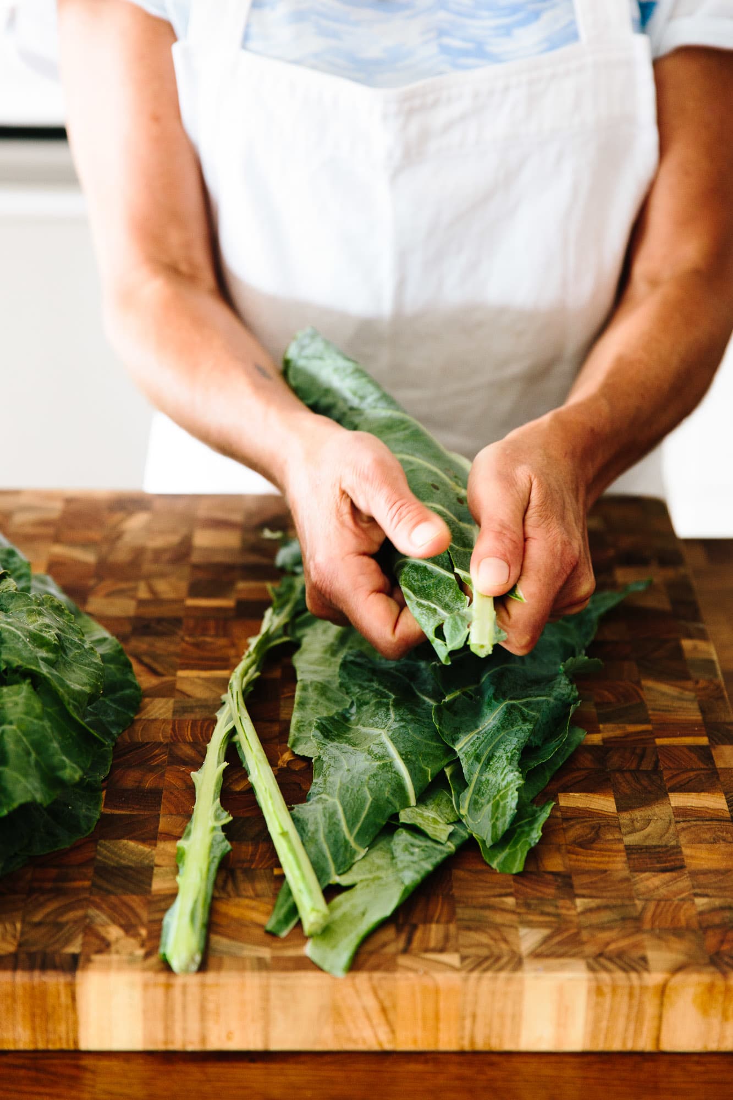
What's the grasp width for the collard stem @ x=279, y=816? about 14mm
